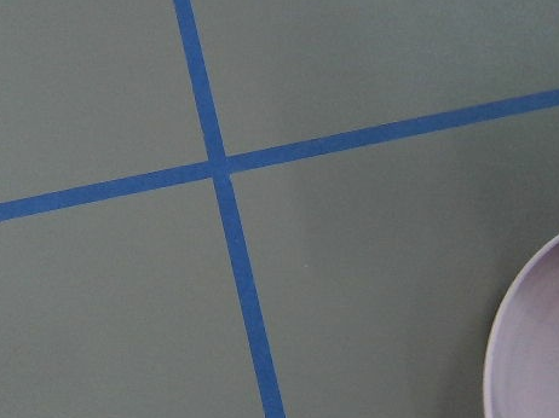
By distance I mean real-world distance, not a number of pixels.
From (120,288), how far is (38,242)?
2.03 inches

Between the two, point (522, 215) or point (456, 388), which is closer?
point (456, 388)

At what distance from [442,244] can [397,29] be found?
0.13 metres

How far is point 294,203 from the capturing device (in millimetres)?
313

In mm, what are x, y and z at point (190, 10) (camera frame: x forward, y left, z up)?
(331, 53, 118)

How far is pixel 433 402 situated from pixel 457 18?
22.2cm

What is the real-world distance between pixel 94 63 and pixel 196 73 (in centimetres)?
5.9

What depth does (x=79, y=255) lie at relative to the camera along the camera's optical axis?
11.65 inches

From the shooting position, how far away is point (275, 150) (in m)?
0.32

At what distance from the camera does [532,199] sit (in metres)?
0.32

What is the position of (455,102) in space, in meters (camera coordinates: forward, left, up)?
(0.333, -0.102, 0.062)

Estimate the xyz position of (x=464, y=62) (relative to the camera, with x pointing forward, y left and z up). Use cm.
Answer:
(33.9, -10.8, 8.7)

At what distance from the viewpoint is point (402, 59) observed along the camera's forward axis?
1.103ft

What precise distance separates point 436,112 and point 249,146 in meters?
0.11

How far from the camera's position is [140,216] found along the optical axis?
30.3 centimetres

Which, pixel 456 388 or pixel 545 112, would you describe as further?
pixel 545 112

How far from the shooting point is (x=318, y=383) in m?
0.29

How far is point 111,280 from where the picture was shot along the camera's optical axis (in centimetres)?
29.5

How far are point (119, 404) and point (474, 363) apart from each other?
0.19 m

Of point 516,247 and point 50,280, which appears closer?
point 50,280

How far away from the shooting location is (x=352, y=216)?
12.35 inches
